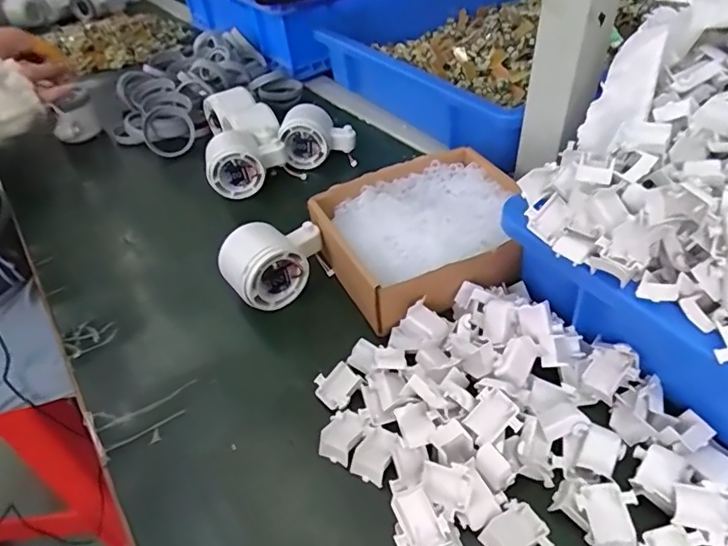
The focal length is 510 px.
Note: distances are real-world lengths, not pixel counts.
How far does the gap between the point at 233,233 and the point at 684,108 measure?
32.9cm

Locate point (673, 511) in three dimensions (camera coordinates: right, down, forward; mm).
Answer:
(162, 125, 267)

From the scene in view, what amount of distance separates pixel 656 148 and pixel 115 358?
0.403m

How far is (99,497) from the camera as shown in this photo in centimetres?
87.1

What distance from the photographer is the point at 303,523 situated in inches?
11.59

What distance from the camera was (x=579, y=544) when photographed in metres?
0.272

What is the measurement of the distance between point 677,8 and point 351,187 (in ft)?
0.861

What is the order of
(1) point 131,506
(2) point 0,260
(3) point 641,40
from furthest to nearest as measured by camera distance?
(2) point 0,260 → (3) point 641,40 → (1) point 131,506

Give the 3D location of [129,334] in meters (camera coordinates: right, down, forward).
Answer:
(-0.187, 0.049, 0.407)

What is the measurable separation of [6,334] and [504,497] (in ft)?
2.100

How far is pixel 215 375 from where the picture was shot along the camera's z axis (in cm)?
37.1

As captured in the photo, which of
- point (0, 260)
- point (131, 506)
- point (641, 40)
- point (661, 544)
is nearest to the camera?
point (661, 544)

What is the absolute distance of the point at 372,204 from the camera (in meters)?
0.444

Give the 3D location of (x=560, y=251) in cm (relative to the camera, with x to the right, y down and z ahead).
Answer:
(12.2, -1.3, 31.7)

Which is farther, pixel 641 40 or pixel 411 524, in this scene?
pixel 641 40

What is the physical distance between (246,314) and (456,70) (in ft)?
1.498

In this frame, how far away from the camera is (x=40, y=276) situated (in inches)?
18.28

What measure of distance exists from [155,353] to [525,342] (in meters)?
0.272

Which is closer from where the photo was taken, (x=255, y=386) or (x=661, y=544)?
(x=661, y=544)

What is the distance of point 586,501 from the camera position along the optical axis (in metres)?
0.278

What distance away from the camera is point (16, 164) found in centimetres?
55.4

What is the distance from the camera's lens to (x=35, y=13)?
962mm

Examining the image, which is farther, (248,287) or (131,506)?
(248,287)
